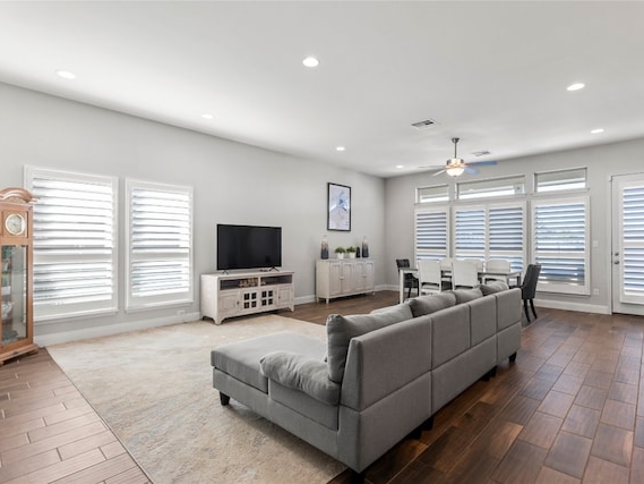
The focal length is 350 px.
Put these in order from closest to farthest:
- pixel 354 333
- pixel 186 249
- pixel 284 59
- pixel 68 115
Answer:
pixel 354 333 → pixel 284 59 → pixel 68 115 → pixel 186 249

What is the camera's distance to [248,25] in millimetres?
2761

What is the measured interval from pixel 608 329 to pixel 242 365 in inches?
205

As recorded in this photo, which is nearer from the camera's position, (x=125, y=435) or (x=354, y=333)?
(x=354, y=333)

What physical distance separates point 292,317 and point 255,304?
0.66m

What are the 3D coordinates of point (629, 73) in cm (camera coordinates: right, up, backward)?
(309, 169, -344)

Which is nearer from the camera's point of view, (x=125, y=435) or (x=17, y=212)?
(x=125, y=435)

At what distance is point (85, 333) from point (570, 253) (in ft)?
25.5

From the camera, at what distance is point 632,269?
18.5 ft

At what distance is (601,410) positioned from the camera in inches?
99.0

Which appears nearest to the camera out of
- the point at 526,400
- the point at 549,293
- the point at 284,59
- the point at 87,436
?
the point at 87,436

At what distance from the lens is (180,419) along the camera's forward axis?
244 centimetres

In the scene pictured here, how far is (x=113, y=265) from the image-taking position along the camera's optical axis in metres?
4.66

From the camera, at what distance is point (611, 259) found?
5840 mm

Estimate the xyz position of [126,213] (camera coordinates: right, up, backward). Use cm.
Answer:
(-265, 38, -477)

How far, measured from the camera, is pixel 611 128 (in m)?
5.09

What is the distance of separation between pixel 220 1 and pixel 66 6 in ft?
3.75

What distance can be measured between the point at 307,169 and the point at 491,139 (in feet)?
11.4

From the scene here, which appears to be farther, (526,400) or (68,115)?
(68,115)

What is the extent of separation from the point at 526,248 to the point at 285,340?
582 centimetres

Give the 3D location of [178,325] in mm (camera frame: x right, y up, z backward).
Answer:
(-2097, -1224, -5125)

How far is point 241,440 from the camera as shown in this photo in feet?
7.13

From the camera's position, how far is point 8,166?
394 cm
